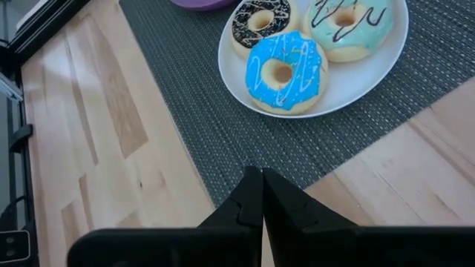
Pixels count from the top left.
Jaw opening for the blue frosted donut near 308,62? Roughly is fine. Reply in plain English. 77 millimeters, roughly.
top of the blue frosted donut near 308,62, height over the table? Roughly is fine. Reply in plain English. Its top is 51 millimeters up.
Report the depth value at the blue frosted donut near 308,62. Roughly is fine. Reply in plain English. Its depth is about 222 millimeters.
